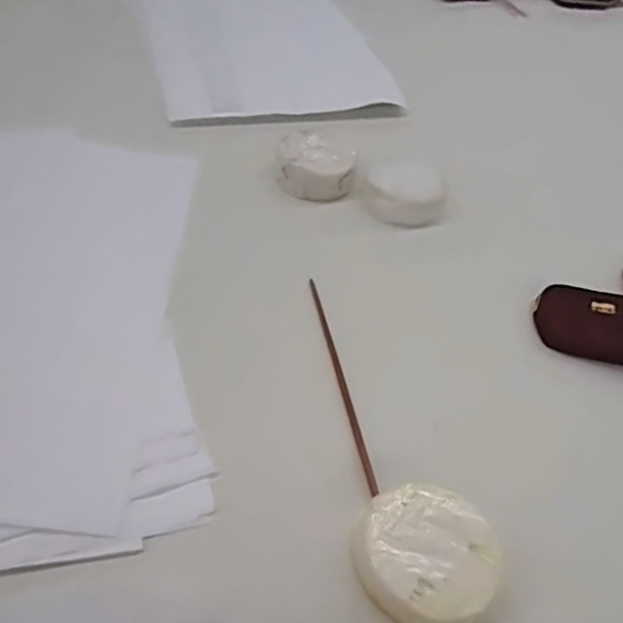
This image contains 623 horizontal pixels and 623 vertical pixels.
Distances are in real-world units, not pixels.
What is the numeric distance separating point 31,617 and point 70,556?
0.146 ft

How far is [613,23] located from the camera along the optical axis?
47.34 inches

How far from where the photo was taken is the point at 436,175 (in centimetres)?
71.4

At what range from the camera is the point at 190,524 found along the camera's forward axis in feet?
1.32

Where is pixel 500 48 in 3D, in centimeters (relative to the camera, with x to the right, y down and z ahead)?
(31.6, -44.7, 105.2)

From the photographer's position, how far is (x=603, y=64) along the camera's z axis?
42.03 inches

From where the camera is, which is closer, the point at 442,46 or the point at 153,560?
the point at 153,560

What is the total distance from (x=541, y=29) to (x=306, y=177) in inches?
28.28

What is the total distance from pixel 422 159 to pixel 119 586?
1.927 ft

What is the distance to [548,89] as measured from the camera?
0.99m

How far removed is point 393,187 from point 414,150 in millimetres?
81

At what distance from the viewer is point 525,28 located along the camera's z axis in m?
1.13

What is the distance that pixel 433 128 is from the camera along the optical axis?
81.8cm

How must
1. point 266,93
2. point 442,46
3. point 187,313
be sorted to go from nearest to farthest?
point 187,313 → point 266,93 → point 442,46

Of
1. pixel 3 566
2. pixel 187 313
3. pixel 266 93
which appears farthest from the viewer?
pixel 266 93

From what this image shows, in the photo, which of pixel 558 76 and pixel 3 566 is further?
pixel 558 76

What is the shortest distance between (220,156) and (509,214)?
34.0 cm

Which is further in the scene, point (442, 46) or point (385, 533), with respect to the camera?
point (442, 46)

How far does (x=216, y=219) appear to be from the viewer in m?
0.59

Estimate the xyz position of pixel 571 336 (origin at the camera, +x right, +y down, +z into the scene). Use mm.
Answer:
(254, 27, 596)

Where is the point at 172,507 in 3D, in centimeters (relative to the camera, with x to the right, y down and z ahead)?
(-10.4, 14.5, 40.4)

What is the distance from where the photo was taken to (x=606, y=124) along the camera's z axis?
95.9 centimetres

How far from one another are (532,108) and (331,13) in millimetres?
370
